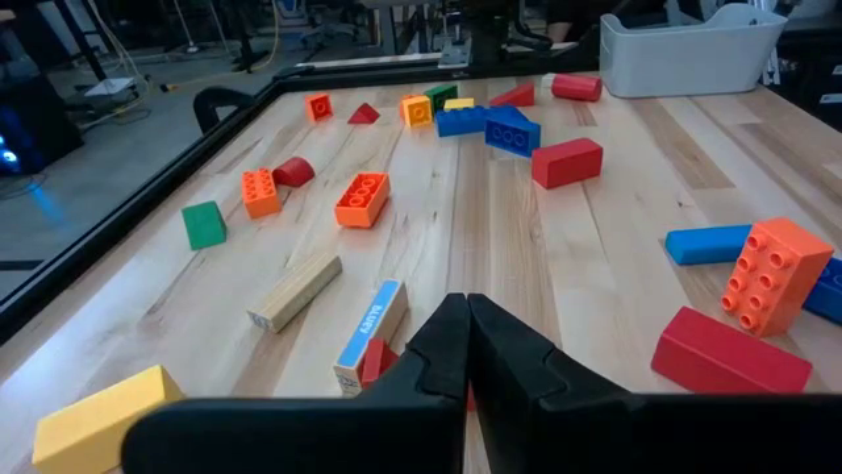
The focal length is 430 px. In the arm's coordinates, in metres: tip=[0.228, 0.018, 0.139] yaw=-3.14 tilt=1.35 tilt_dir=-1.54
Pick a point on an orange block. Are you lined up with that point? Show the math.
Orange block: pixel (784, 257)
Going straight down, the gripper lands: below the image
Offset right in the image: about 0.172 m
Offset up in the image: about 0.101 m
Image right, in the arm's axes = (cos(yaw), sin(yaw)) = (cos(-3.14), sin(-3.14)) = (-1.000, -0.002)
Image up, in the arm's axes = (-sin(yaw), cos(yaw)) = (0.002, -1.000)
Move = offset right * image right + offset up * image up = 0.172 * (-1.000, -0.002) + 0.101 * (0.002, -1.000) = (-0.172, -0.101) m
Target = tip + move = (0.228, 0.018) + (-0.172, -0.101) = (0.056, -0.083) m
Distance to move = sqrt((-0.172)^2 + (-0.101)^2) = 0.199 m
Lined up (within 0.02 m)? 0.199 >= 0.02, so no
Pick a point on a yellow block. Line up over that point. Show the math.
Yellow block: pixel (80, 435)
Going straight down, the gripper lands: below the image
Offset right in the image: about -0.196 m
Offset up in the image: about 0.043 m
Image right, in the arm's axes = (cos(yaw), sin(yaw)) = (cos(-3.14), sin(-3.14)) = (-1.000, -0.002)
Image up, in the arm's axes = (-sin(yaw), cos(yaw)) = (0.002, -1.000)
Move = offset right * image right + offset up * image up = -0.196 * (-1.000, -0.002) + 0.043 * (0.002, -1.000) = (0.196, -0.043) m
Target = tip + move = (0.228, 0.018) + (0.196, -0.043) = (0.424, -0.025) m
Distance to move = sqrt(0.196^2 + (-0.043)^2) = 0.201 m
Lined up before moving (within 0.02 m)? 0.201 >= 0.02, so no
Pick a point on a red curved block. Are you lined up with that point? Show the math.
Red curved block: pixel (294, 173)
Going straight down, the gripper lands: below the image
Offset right in the image: about -0.165 m
Offset up in the image: about 0.345 m
Image right, in the arm's axes = (cos(yaw), sin(yaw)) = (cos(-3.14), sin(-3.14)) = (-1.000, -0.002)
Image up, in the arm's axes = (-sin(yaw), cos(yaw)) = (0.002, -1.000)
Move = offset right * image right + offset up * image up = -0.165 * (-1.000, -0.002) + 0.345 * (0.002, -1.000) = (0.166, -0.345) m
Target = tip + move = (0.228, 0.018) + (0.166, -0.345) = (0.394, -0.327) m
Distance to move = sqrt(0.166^2 + (-0.345)^2) = 0.383 m
Lined up (within 0.02 m)? 0.383 >= 0.02, so no
